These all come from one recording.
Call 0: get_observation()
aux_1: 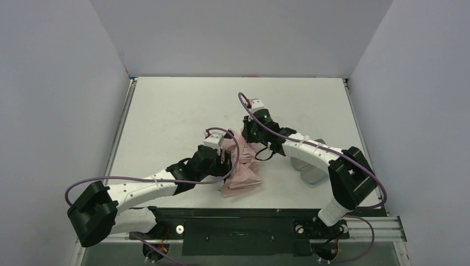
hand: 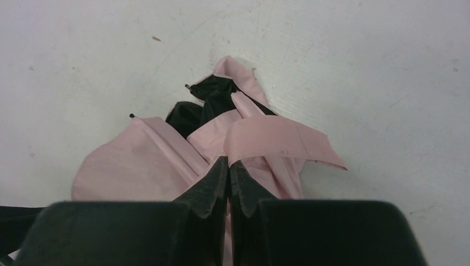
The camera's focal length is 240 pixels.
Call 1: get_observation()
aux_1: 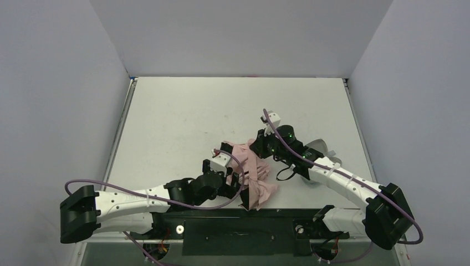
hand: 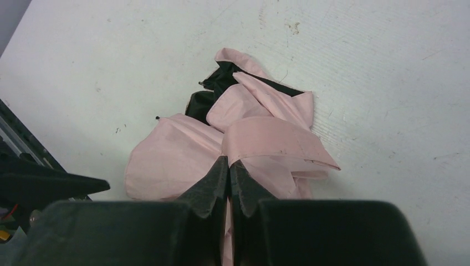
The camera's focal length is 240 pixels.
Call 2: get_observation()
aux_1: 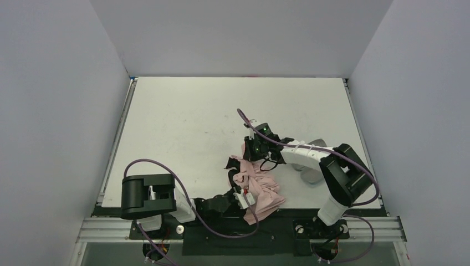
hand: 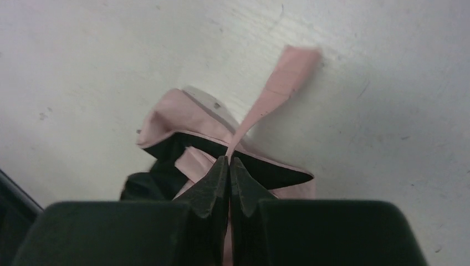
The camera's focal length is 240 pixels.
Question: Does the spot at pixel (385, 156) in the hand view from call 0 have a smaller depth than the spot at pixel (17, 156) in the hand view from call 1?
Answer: yes

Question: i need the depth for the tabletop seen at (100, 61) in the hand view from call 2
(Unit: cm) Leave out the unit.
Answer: 20.6

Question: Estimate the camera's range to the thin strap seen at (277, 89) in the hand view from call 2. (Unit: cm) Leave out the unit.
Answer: 15.6

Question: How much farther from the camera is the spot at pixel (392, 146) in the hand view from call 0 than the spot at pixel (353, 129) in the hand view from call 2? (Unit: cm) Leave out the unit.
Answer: 7.5

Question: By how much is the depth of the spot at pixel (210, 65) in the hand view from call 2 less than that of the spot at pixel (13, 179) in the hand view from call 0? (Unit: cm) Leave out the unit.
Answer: 15.5

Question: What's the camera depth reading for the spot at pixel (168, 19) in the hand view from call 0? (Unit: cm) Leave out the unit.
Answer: 28.4

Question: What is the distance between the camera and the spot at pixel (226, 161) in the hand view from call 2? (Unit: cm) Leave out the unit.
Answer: 13.2

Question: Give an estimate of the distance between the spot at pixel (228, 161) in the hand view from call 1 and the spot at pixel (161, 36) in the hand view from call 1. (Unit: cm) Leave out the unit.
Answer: 29.3

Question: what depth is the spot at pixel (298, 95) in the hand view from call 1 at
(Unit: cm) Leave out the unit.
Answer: 26.7

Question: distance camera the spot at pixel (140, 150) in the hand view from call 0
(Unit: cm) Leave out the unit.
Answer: 18.3

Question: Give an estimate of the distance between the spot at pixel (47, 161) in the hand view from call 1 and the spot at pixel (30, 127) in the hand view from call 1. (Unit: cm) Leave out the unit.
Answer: 8.2

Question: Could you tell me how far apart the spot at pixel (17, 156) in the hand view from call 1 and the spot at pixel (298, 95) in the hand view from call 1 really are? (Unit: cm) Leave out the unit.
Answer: 49.4

